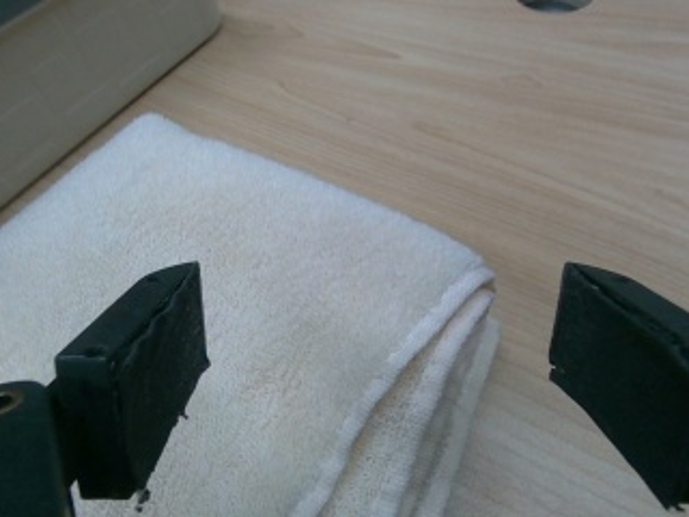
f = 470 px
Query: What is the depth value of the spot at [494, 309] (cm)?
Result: 18.2 cm
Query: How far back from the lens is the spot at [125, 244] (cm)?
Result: 14.4 cm
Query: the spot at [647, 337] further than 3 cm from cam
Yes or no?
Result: yes
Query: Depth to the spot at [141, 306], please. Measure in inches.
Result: 2.9 in
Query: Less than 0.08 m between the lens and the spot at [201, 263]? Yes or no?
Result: no
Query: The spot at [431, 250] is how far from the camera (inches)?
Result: 5.4 in
